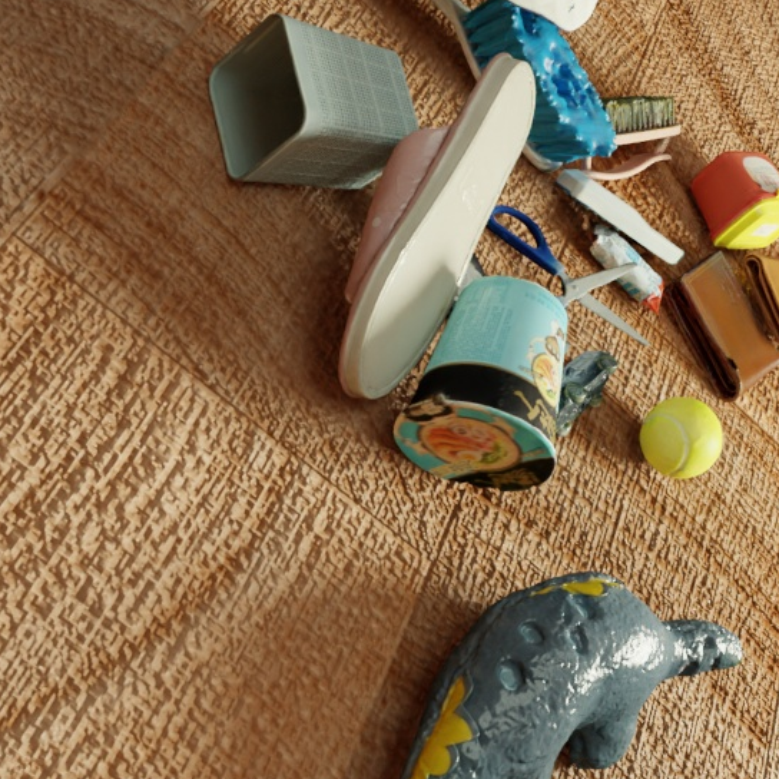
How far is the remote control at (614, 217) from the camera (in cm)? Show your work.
Opposite edges: (559, 171), (680, 259)
True span across the line of sight ≈ 12.9 cm
Apparent span = sqrt((680 - 559)^2 + (259 - 171)^2) = 150 px
Focal length ≈ 1310 px
Depth = focal length * true span / apparent span = 1310 * 12.9 / 150 = 112.7 cm
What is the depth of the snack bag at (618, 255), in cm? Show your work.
Opposite edges: (592, 228), (661, 302)
True span across the line of sight ≈ 8.6 cm
Apparent span = sqrt((661 - 592)^2 + (302 - 228)^2) = 101 px
Depth = focal length * true span / apparent span = 1310 * 8.6 / 101 = 111.5 cm
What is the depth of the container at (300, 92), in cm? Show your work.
Opposite edges: (211, 101), (412, 101)
True span across the line of sight ≈ 13.9 cm
Apparent span = 412 - 211 = 201 px
Depth = focal length * true span / apparent span = 1310 * 13.9 / 201 = 90.6 cm
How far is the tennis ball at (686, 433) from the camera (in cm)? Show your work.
Opposite edges: (639, 438), (724, 439)
True span across the line of sight ≈ 6.8 cm
Apparent span = sqrt((724 - 639)^2 + (439 - 438)^2) = 85 px
Depth = focal length * true span / apparent span = 1310 * 6.8 / 85 = 104.8 cm
